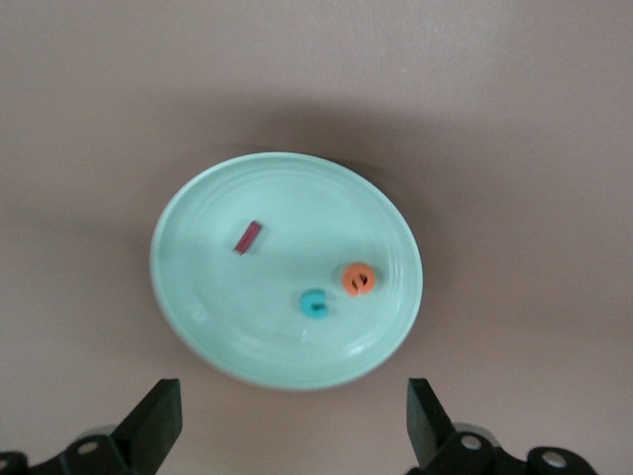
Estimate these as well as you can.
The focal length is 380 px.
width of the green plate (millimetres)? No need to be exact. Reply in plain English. Side to side, the width of the green plate is about 196 mm.
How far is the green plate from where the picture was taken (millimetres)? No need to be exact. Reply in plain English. The green plate sits 315 mm from the camera.
